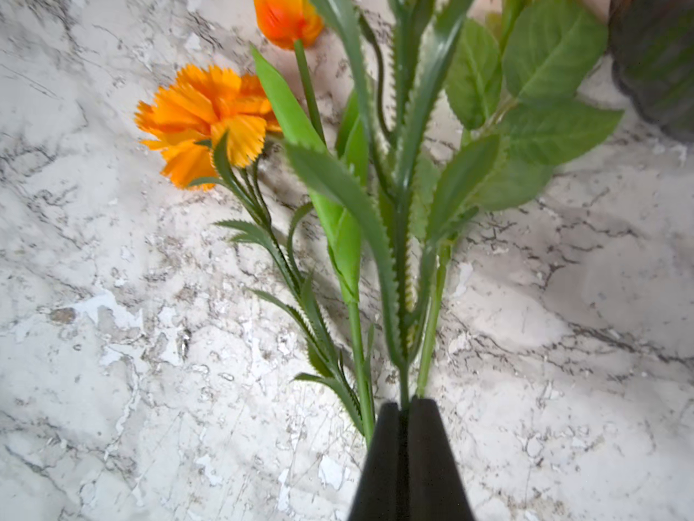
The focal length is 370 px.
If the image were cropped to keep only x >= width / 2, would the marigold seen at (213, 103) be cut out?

Yes.

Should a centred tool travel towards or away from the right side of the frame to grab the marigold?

Away from.

